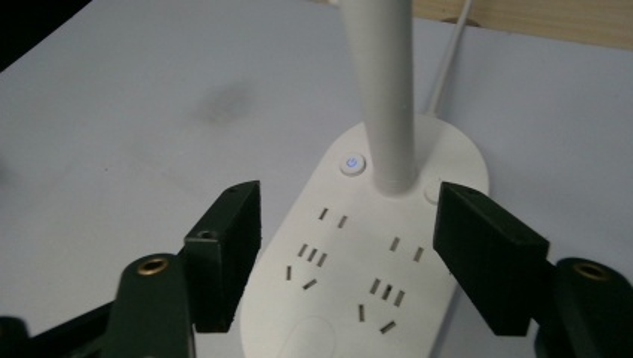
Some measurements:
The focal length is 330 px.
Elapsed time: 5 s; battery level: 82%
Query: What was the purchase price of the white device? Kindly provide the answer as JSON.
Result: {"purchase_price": null, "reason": "The price cannot be determined from the photo."}
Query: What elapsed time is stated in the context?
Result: 5 s
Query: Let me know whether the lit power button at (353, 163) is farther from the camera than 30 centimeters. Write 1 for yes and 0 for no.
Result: 0
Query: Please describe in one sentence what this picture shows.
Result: The picture shows a white device with power outlet slots in its base and an upright post, standing on a pale surface between two dark gripper fingers.
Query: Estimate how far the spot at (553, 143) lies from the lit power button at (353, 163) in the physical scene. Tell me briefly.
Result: About 12.8 centimeters apart.
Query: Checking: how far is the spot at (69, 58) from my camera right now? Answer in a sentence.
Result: I'd estimate 44.3 centimeters.
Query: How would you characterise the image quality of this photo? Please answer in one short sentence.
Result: The image is somewhat soft and grainy, with muted lighting.
